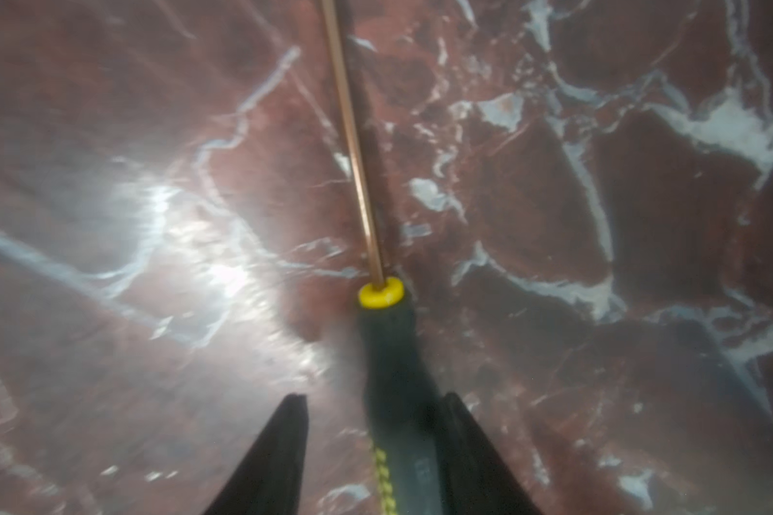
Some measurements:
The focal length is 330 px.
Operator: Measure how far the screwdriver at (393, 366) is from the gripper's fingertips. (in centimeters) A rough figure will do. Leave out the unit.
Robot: 2
